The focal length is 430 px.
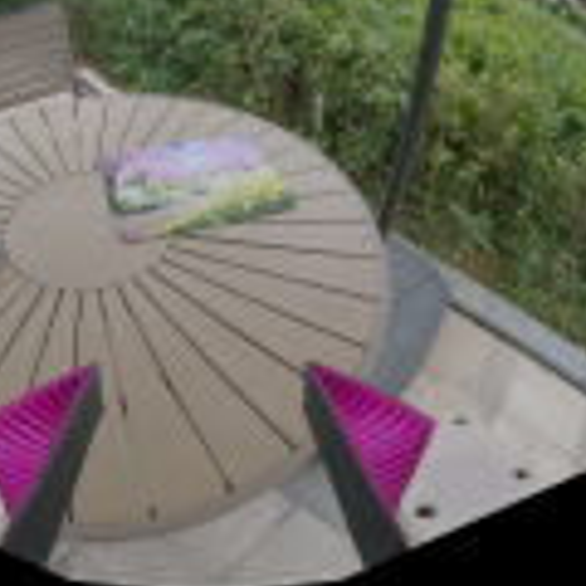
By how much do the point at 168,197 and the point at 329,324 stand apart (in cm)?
30.2

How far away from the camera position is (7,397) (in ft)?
1.197

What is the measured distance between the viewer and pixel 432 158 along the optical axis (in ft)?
5.421

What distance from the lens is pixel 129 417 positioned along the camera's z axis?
15.55 inches

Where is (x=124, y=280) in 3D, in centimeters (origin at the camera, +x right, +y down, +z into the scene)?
(-20.5, -1.1, 49.7)

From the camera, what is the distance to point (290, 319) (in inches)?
19.95

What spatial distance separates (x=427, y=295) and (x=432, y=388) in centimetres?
32.8

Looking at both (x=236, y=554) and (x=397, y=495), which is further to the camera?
(x=236, y=554)

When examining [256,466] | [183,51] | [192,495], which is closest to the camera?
[192,495]

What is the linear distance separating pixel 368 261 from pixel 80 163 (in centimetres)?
48.9

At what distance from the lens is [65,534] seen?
30.4cm

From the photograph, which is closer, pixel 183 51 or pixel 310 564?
pixel 310 564

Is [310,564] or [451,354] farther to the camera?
[451,354]

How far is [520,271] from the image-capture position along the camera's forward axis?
167.9cm

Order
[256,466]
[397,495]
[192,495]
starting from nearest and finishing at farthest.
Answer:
[397,495], [192,495], [256,466]

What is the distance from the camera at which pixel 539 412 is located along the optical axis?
141.3cm

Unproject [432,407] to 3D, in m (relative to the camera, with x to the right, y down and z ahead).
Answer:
(0.486, 0.405, 1.376)

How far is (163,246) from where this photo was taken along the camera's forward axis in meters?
0.543

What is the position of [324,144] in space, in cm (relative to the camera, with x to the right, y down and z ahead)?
(16.5, -68.7, 192.5)

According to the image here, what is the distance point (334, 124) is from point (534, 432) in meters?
1.613

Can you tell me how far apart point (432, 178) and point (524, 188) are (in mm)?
427

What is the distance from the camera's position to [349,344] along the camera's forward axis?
0.498m

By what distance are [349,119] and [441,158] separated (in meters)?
0.464
